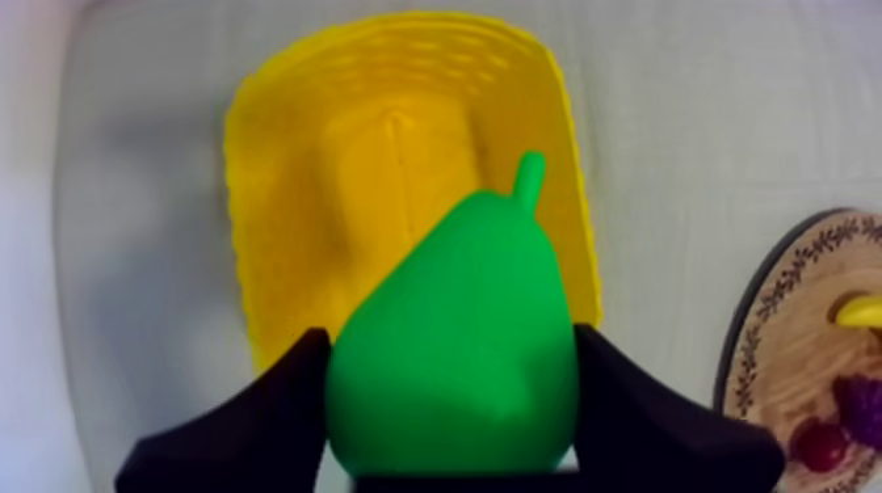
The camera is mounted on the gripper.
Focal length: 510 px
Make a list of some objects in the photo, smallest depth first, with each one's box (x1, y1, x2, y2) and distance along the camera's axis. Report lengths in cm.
red toy cherry: [791, 418, 849, 473], 35.3 cm
yellow toy banana: [835, 295, 882, 329], 35.4 cm
yellow plastic basket: [224, 13, 601, 370], 36.0 cm
round wooden plate: [715, 210, 882, 493], 37.7 cm

